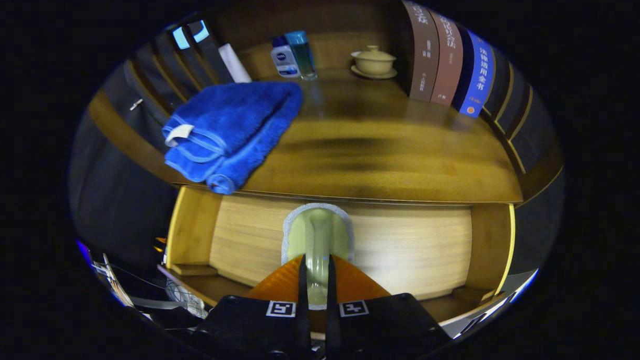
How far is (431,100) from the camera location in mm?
201

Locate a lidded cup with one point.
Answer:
(373,61)

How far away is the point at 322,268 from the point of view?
11.7 centimetres

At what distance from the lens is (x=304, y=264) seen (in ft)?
0.371

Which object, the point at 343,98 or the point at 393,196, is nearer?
the point at 393,196

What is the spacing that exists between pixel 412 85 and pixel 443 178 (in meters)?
0.166

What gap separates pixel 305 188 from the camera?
16.8 cm

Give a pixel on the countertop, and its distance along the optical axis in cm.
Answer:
(377,161), 17.0 cm

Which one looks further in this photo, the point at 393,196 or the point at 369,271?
the point at 369,271

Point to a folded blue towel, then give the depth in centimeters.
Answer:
[231, 132], 15.5 centimeters

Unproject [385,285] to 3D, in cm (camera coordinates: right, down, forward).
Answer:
(9.6, 17.4, 18.9)

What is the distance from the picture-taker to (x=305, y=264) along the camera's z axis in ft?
0.379

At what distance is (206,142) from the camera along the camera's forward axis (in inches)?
6.55

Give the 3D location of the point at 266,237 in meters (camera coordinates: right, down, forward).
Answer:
(-0.088, 0.106, 0.256)

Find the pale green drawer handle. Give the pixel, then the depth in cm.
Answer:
(317,239), 13.3 cm

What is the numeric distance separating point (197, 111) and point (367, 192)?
0.257m

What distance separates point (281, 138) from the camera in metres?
0.212

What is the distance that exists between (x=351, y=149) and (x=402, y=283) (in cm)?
23.0

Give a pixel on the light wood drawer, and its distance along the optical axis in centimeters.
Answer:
[409, 249], 20.8 centimeters

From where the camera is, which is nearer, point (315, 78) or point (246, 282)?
point (246, 282)

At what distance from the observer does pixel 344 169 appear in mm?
172

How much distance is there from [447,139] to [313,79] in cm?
28.1
